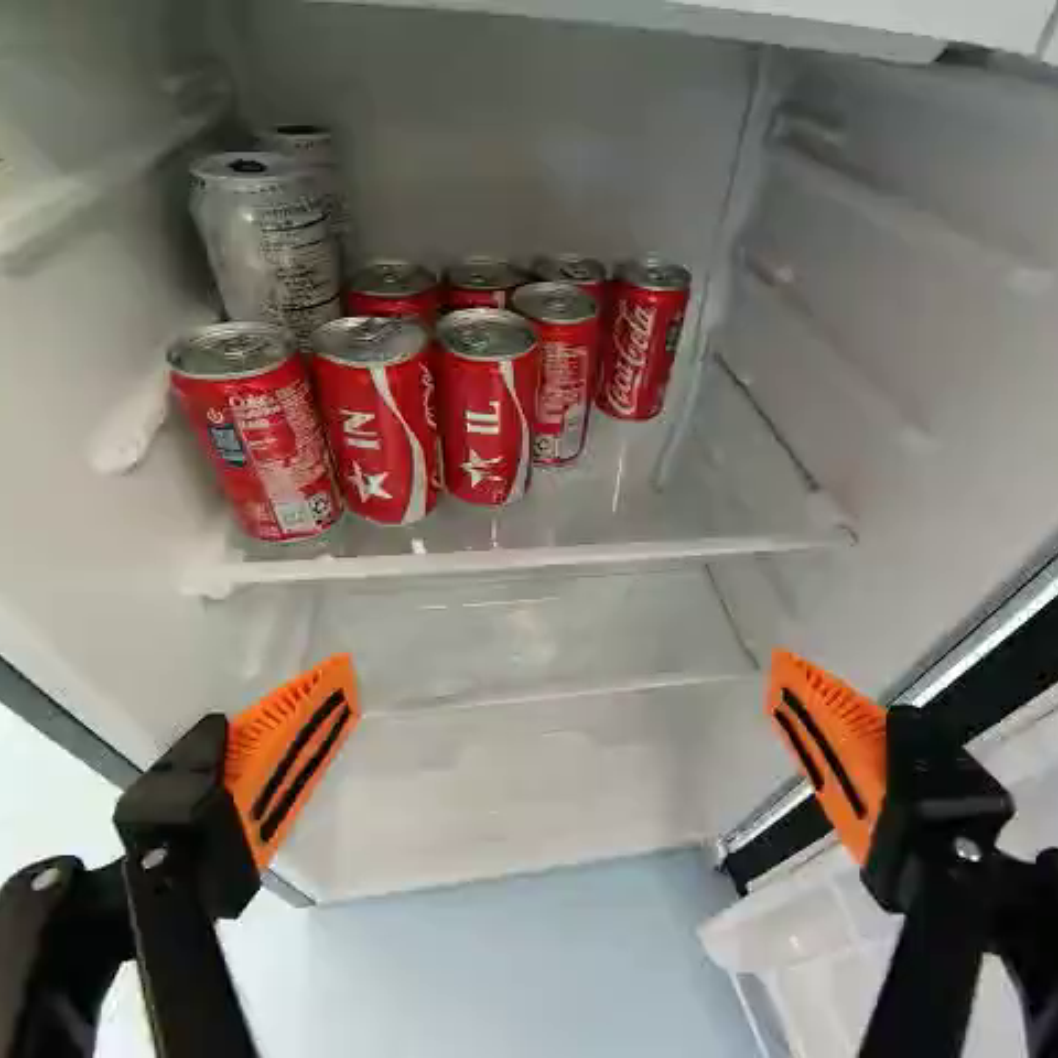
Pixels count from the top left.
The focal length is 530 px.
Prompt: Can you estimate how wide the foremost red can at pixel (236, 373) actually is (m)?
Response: 0.055 m

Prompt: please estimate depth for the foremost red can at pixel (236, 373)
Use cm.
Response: 22.8 cm

